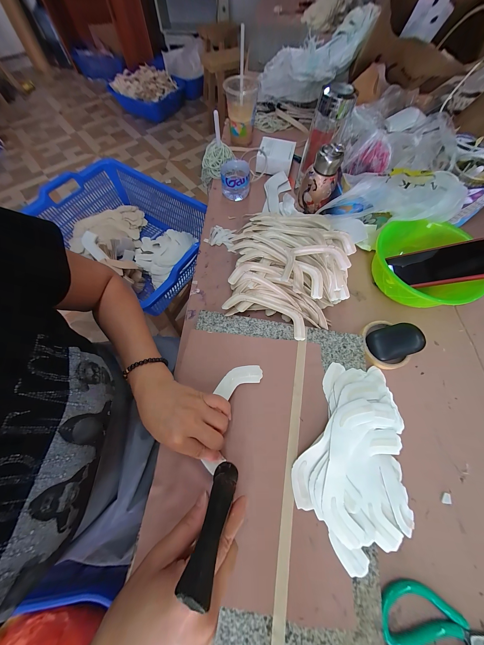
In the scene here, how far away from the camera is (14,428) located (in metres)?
0.163

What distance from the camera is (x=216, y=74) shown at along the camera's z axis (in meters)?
1.593

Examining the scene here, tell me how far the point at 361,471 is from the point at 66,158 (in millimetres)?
2827

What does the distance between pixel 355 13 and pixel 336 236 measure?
1.294 m

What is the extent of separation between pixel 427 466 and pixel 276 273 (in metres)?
0.383

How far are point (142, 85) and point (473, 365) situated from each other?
2.942 meters

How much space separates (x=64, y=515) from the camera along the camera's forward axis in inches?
7.01

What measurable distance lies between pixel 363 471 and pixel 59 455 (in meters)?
0.340

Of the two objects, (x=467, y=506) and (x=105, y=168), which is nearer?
(x=467, y=506)

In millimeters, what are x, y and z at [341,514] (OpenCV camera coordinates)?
(123, 238, 256)

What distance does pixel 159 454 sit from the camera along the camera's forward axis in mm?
292

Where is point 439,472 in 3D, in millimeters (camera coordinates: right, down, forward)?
(297, 226, 311)

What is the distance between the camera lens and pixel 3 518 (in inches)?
5.90

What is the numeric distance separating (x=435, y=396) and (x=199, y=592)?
1.399 ft

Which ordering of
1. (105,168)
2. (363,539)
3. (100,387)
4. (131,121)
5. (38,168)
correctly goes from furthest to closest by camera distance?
1. (131,121)
2. (38,168)
3. (105,168)
4. (363,539)
5. (100,387)

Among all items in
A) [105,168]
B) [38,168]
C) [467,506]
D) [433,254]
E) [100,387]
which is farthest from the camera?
[38,168]

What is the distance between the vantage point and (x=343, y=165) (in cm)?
47.4

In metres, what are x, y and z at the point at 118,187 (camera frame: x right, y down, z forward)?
(-0.470, -0.514, 0.783)

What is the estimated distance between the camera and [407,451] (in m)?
0.320

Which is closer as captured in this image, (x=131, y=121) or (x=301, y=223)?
(x=301, y=223)

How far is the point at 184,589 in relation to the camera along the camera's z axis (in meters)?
0.127

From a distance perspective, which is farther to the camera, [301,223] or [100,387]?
[301,223]

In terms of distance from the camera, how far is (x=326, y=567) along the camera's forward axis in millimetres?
247
